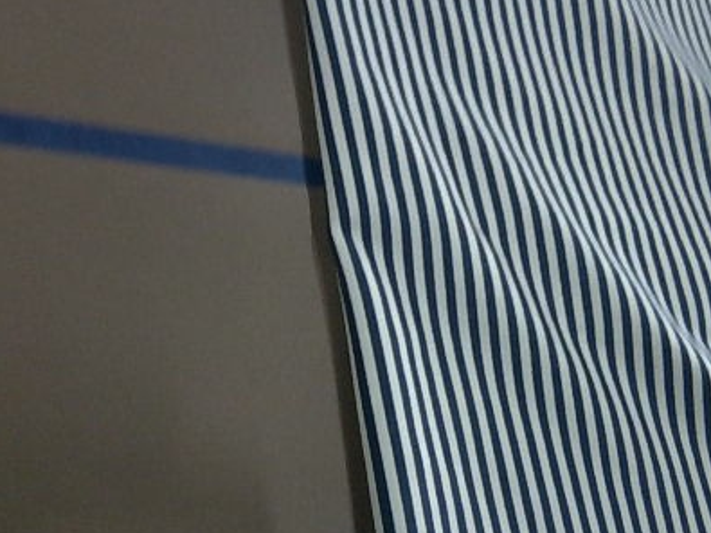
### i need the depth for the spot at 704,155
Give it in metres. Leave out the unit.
0.338

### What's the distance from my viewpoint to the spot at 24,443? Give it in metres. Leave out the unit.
0.220

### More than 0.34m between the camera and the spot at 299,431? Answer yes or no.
No.

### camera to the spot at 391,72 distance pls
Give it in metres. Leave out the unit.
0.292

